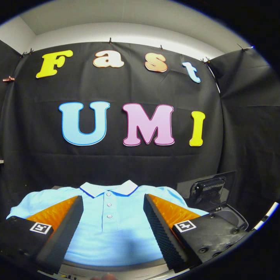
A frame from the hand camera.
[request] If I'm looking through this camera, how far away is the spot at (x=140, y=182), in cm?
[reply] 82.8 cm.
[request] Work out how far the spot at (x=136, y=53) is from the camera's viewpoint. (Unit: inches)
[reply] 32.6 in.
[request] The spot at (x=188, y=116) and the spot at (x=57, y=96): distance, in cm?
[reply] 95.0 cm.
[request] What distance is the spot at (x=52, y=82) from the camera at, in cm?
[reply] 64.2 cm.
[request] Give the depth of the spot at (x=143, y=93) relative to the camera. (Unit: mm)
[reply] 836 mm.
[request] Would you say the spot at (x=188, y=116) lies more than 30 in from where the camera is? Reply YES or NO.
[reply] YES.
